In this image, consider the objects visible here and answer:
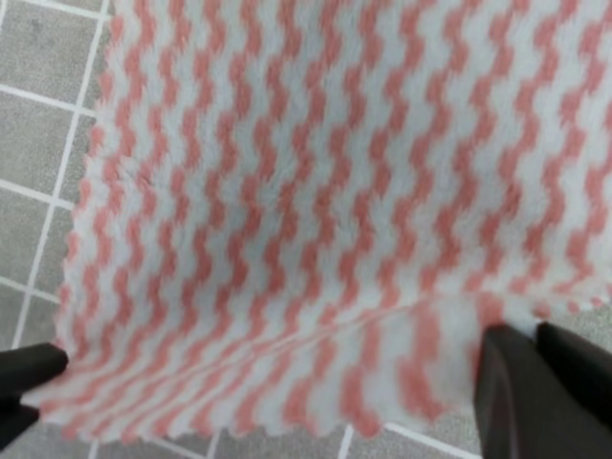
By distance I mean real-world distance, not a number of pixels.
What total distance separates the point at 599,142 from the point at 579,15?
0.177 feet

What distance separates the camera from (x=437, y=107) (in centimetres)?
17.0

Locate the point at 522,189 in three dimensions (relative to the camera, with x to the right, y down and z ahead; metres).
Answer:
(0.062, -0.016, 0.161)

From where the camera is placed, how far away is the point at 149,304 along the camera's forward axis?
0.593 ft

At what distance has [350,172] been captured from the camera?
6.82 inches

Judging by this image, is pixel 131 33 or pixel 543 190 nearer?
pixel 543 190

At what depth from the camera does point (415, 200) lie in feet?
0.549

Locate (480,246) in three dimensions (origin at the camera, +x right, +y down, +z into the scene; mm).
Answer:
(52, 0, 163)

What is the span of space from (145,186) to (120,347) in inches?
1.99

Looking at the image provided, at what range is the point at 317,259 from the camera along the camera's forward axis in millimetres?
173

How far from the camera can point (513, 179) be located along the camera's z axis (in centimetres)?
16.2

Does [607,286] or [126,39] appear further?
[126,39]

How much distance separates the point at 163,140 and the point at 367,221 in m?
0.070

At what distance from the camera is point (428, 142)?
0.169m

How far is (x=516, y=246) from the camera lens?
16.1cm

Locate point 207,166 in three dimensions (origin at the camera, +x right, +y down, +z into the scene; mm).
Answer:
(-27, -25, 182)

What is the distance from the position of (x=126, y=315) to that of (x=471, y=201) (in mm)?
109

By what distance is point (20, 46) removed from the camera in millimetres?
238

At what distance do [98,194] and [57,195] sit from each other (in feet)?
0.185

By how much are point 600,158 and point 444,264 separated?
0.165 ft
